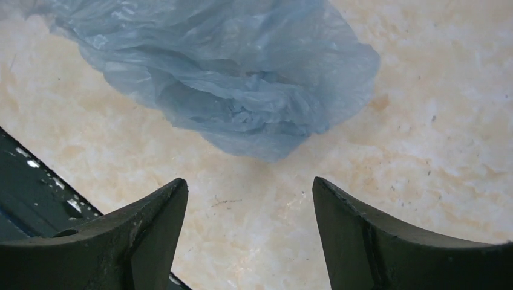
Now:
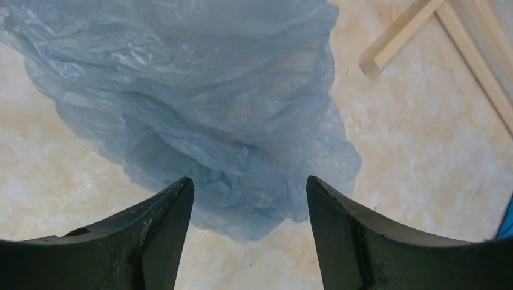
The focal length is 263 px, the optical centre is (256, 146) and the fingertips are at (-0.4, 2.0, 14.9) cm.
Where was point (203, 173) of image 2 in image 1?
[227, 108]
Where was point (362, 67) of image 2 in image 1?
out of view
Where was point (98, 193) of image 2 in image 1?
[161, 147]
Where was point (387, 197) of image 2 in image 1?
[448, 104]
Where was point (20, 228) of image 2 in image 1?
[118, 182]
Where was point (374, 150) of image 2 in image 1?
[419, 54]
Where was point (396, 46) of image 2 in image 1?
out of view
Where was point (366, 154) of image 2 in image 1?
[409, 61]
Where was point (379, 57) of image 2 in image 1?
out of view
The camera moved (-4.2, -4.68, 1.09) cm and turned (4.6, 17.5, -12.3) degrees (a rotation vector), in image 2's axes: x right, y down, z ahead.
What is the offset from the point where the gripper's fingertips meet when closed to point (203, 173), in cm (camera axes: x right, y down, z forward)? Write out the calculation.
In image 1: (227, 108)
Lens distortion: small
With the camera's turn undone = (227, 108) rotated by (-4.6, -17.5, 12.3) degrees = (149, 112)
Disparity in y = 112 − 173 = -61 px
Pixels from centre = 112 − 146 = -34 px
Depth = (focal length × move down − pixels from centre × move ahead) / disparity = (263 × (-4.68) − (-34) × 1.09) / (-61) = (-1230.84 − (-37.06)) / (-61) = -1193.78 / (-61) = 19.6 cm
Right of the camera = (x − centre x) × depth / focal length = (203 − 256) × 19.6 / 263 = -3.9 cm
Down from the camera = (y − centre y) × depth / focal length = (173 − 146) × 19.6 / 263 = 2.0 cm
From the fingertips = (right, down, depth) − fingertips = (-3.9, 2.0, 19.6) − (-0.4, 2.0, 14.9) = (-3.5, 0.0, 4.7) cm
Between the fingers? no
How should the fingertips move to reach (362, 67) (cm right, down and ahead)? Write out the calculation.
In image 1: out of view, so can't triangulate
Depth ≈ 28.7 cm
Right of the camera = (x − centre x) × depth / focal length = (362 − 256) × 28.7 / 263 = 11.6 cm
Down from the camera = (y − centre y) × depth / focal length = (67 − 146) × 28.7 / 263 = -8.6 cm
From the fingertips = (right, down, depth) − fingertips = (11.6, -8.6, 28.7) − (-0.4, 2.0, 14.9) = (12.0, -10.6, 13.8) cm
Between the fingers? no
